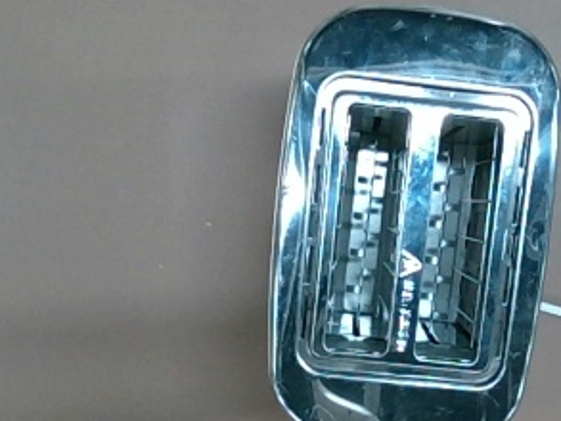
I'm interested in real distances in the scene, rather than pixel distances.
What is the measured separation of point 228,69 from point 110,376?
0.854ft

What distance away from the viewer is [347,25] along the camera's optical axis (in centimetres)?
41.1

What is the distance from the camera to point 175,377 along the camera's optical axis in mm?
603

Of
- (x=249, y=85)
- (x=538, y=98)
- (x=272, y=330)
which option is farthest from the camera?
(x=249, y=85)

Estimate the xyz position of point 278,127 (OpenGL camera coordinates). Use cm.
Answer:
(0.0, 6.3, -59.4)

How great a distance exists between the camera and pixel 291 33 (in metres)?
0.59

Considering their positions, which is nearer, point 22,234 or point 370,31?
point 370,31

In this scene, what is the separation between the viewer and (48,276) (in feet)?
2.01

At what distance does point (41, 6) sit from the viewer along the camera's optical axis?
0.61 metres

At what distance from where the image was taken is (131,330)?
60.7cm

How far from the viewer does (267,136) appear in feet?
1.95

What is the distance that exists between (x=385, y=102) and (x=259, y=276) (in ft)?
0.76

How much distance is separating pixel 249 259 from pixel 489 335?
0.24m

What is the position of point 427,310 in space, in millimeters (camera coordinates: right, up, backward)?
(93, -63, -458)

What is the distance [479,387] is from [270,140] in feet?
0.89

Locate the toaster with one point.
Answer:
(412, 251)

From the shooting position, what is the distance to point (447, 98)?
0.40 metres
